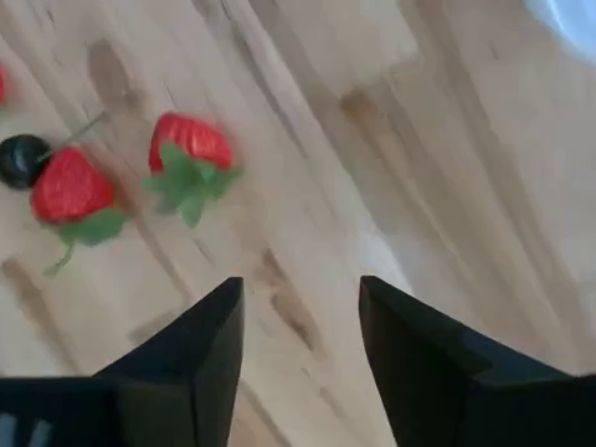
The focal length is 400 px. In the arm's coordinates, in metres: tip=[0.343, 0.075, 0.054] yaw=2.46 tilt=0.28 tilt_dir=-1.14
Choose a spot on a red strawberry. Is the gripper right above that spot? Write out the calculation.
Red strawberry: at (75, 191)
Where the gripper would land: (330, 236)
Offset right in the picture ≈ -0.099 m
Offset up in the picture ≈ 0.019 m
Picture right, in the arm's axes = (cos(yaw), sin(yaw)) = (cos(2.46), sin(2.46)) = (-0.777, 0.630)
Picture up, in the arm's axes = (-sin(yaw), cos(yaw)) = (-0.630, -0.777)
Move = offset right · picture right + offset up · picture up = -0.099 · (-0.777, 0.630) + 0.019 · (-0.630, -0.777) = (0.065, -0.077) m
Goal = tip + move = (0.343, 0.075) + (0.065, -0.077) = (0.408, -0.002) m
Length of the move = √(0.065² + (-0.077)²) = 0.101 m
Lined up (within 0.02 m)? 0.101 ≥ 0.02, so no
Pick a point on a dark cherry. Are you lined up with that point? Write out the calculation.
Dark cherry: at (21, 154)
Where the gripper would land: (330, 236)
Offset right in the picture ≈ -0.126 m
Offset up in the picture ≈ 0.033 m
Picture right, in the arm's axes = (cos(yaw), sin(yaw)) = (cos(2.46), sin(2.46)) = (-0.777, 0.630)
Picture up, in the arm's axes = (-sin(yaw), cos(yaw)) = (-0.630, -0.777)
Move = offset right · picture right + offset up · picture up = -0.126 · (-0.777, 0.630) + 0.033 · (-0.630, -0.777) = (0.077, -0.105) m
Goal = tip + move = (0.343, 0.075) + (0.077, -0.105) = (0.420, -0.030) m
Length of the move = √(0.077² + (-0.105)²) = 0.130 m
Lined up (within 0.02 m)? 0.130 ≥ 0.02, so no
